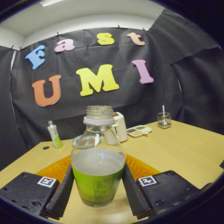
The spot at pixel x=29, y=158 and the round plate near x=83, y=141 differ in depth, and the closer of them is the round plate near x=83, y=141.
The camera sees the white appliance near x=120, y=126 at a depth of 50.2cm.
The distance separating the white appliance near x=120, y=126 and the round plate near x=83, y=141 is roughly 41.3cm.
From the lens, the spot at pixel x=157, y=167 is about 24.7cm away.
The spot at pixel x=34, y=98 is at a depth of 70.7cm.
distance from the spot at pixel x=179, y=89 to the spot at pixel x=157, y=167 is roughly 102.7cm
